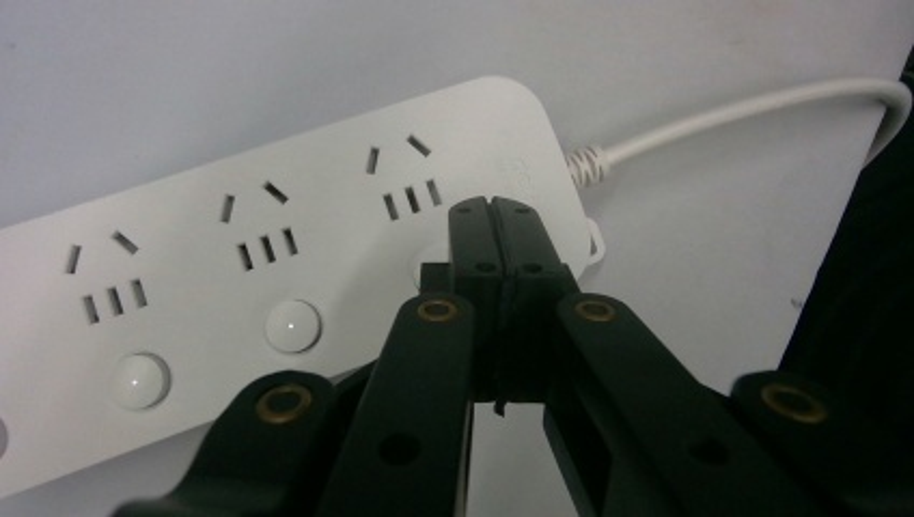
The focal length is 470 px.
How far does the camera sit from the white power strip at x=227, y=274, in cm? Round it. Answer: approximately 13 cm
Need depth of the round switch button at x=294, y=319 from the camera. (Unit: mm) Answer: approximately 127 mm
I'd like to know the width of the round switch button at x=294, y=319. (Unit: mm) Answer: approximately 15 mm
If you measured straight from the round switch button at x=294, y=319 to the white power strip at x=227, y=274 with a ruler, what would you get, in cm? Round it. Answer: approximately 2 cm
